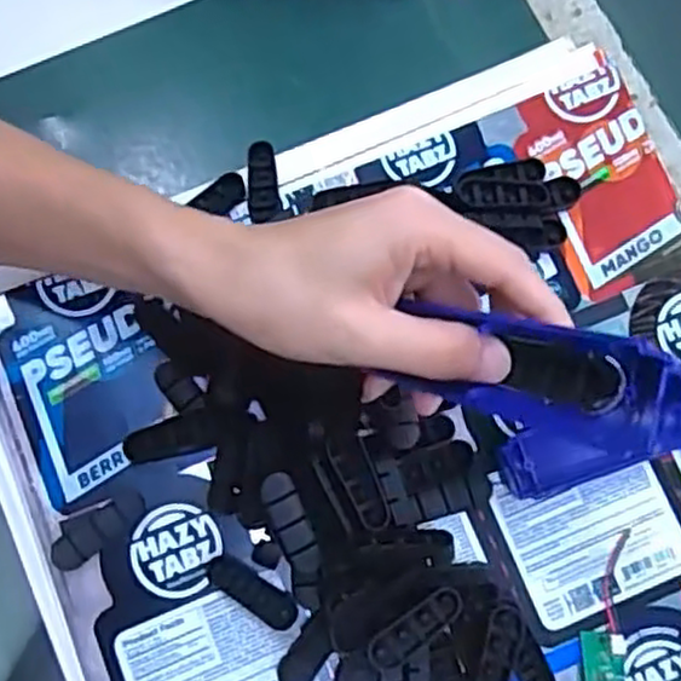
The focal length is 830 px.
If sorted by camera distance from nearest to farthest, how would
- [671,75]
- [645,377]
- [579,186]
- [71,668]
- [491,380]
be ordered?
[645,377] < [491,380] < [71,668] < [579,186] < [671,75]

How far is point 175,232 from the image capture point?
32.3 cm

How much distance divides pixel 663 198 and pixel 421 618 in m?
0.250

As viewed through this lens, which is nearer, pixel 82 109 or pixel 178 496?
pixel 178 496

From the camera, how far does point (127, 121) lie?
45.9 cm

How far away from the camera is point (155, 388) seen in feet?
1.364

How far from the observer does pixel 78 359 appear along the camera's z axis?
1.357ft

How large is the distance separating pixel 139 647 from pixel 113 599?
25mm

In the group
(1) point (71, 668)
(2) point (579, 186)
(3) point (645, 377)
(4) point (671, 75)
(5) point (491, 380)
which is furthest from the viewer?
(4) point (671, 75)

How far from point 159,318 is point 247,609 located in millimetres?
148

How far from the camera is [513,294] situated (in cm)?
31.2

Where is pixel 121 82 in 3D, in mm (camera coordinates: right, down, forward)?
(-124, -146, 460)

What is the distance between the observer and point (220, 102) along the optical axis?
0.464m

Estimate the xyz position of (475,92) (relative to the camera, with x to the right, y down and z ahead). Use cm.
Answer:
(7.5, -13.8, 46.3)

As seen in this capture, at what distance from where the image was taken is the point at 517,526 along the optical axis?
1.384 feet

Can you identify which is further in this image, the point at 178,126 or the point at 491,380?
the point at 178,126

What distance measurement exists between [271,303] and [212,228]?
0.150 ft

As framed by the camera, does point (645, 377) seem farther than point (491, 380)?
No

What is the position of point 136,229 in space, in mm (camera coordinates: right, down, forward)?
(-81, -44, 325)

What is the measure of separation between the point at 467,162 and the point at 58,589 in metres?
0.299

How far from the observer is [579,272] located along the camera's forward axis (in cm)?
44.6

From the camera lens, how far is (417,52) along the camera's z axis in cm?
46.7

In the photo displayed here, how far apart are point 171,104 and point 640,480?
321 mm
